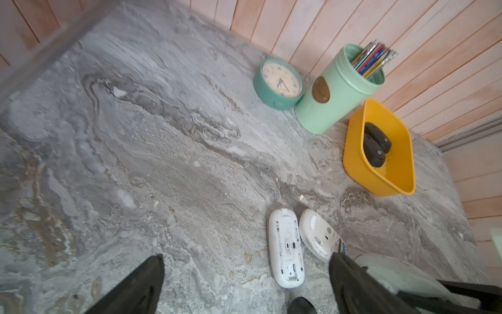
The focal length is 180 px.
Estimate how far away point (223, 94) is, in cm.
38.3
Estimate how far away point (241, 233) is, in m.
0.287
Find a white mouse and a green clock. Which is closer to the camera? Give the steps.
White mouse: at (285, 245), depth ~ 27.8 cm
Green clock: at (278, 82), depth ~ 40.7 cm
Depths: 27.8 < 40.7
Closer: white mouse
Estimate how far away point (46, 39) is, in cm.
33.6
